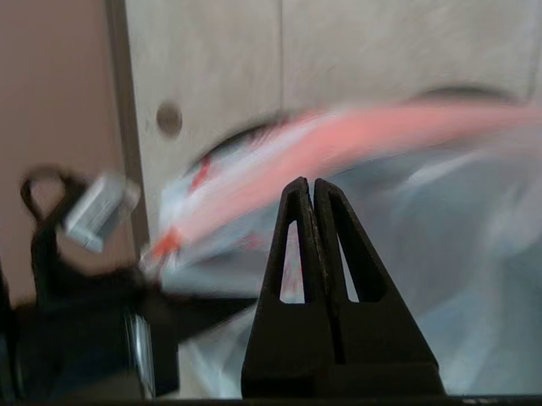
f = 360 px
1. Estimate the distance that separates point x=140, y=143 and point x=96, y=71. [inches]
about 5 inches
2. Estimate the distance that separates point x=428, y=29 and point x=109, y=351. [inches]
about 17 inches
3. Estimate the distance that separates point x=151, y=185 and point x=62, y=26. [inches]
about 11 inches
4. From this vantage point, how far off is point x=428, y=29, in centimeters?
about 39 centimeters
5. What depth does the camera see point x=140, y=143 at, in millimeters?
about 671 millimeters
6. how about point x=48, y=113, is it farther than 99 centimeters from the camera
no
